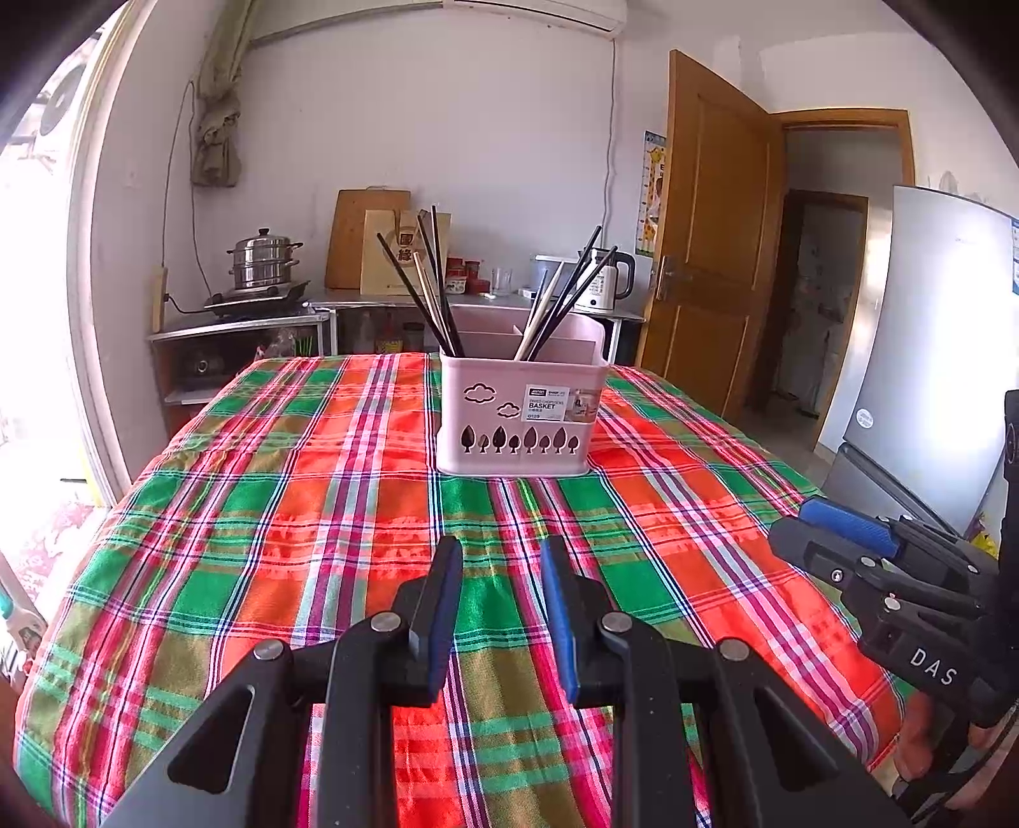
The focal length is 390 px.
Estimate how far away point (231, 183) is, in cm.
106.7
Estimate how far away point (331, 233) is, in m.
1.324
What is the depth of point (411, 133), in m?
1.219
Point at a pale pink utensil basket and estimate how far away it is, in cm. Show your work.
Pixel: (520, 420)
Endpoints: (441, 389), (599, 399)
Size in pixels = √((599 − 441)² + (399 − 389)²) = 158 px
Real size ≈ 13.9 cm
Depth = focal length × real size ÷ size in pixels = 390 × 13.9 ÷ 158 = 34.3 cm
